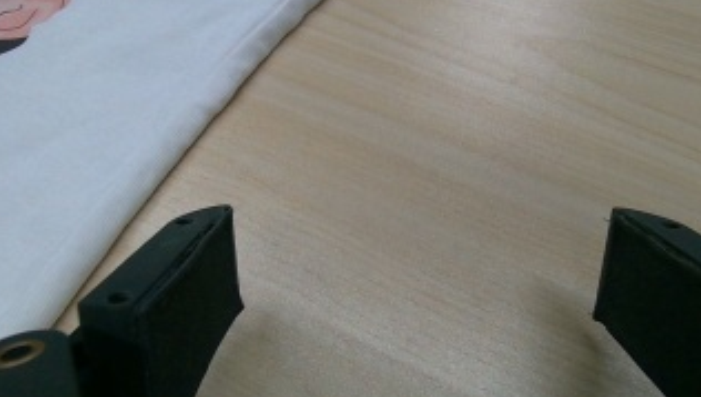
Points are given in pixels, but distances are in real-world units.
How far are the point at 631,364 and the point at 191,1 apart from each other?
6.63 inches

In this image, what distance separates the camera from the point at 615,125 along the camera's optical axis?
0.455 ft

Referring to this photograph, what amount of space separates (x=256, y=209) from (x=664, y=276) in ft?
0.300

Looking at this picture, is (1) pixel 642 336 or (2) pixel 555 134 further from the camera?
(2) pixel 555 134

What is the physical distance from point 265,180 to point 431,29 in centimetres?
7.9

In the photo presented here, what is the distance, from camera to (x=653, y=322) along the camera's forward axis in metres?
0.076

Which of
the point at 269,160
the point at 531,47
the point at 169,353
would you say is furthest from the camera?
the point at 531,47

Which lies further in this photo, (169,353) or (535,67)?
(535,67)

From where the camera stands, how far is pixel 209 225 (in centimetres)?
8.2

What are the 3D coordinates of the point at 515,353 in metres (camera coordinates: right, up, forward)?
(0.037, -0.034, 0.105)

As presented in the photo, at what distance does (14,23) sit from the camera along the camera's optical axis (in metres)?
0.165

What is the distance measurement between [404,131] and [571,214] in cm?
5.0

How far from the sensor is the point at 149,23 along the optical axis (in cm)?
16.1

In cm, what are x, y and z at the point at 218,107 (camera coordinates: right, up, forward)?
(-3.9, 2.7, 14.4)

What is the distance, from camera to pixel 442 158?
13.4 centimetres

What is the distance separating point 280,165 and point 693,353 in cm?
10.1

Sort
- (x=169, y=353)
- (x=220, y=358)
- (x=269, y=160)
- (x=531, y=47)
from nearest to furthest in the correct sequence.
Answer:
1. (x=169, y=353)
2. (x=220, y=358)
3. (x=269, y=160)
4. (x=531, y=47)

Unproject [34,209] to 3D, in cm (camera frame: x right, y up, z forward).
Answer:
(-7.9, -0.3, 12.4)

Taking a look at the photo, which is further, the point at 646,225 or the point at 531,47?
the point at 531,47

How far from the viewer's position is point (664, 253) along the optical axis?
7.2cm

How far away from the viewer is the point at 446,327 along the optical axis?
109 mm

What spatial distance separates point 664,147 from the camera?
0.134 m
